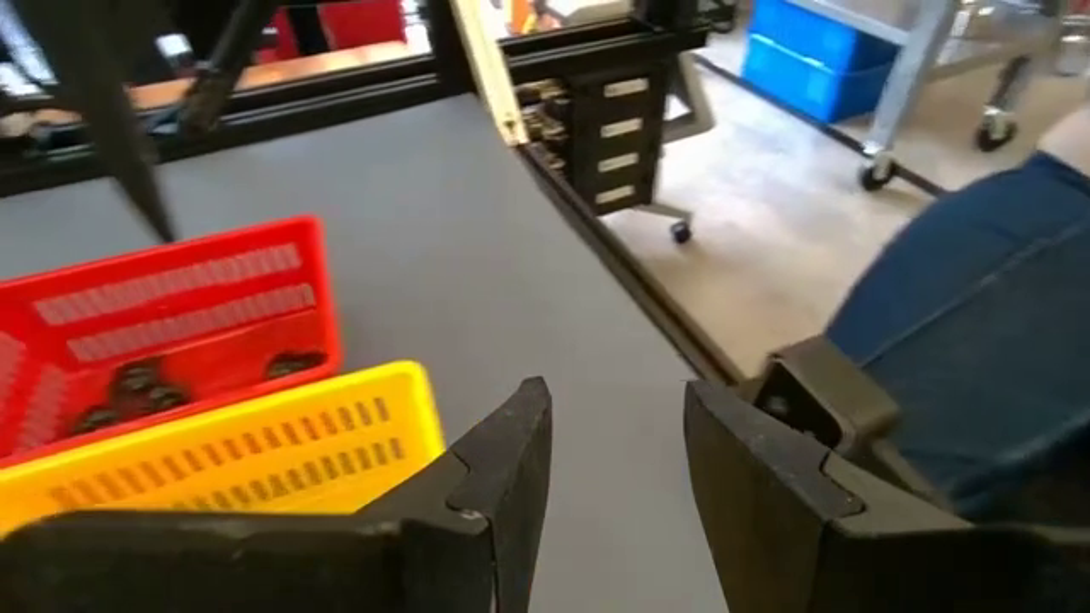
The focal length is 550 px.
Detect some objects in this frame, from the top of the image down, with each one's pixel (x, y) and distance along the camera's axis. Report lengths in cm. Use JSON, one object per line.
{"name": "metal cart", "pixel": [1019, 34], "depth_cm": 188.5}
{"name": "dark metal part", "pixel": [72, 38], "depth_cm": 11.9}
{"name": "blue plastic bin", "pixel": [835, 45], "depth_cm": 208.3}
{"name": "blue plastic bin", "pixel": [796, 80], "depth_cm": 227.3}
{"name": "red plastic basket", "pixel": [230, 317], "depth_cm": 29.8}
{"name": "dark metal part", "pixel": [283, 365], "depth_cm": 28.2}
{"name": "dark metal part", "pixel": [140, 377], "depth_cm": 27.7}
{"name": "dark metal part", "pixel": [162, 397], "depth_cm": 26.9}
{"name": "dark metal part", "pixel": [97, 418], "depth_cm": 26.2}
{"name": "yellow plastic basket", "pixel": [338, 445], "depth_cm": 22.5}

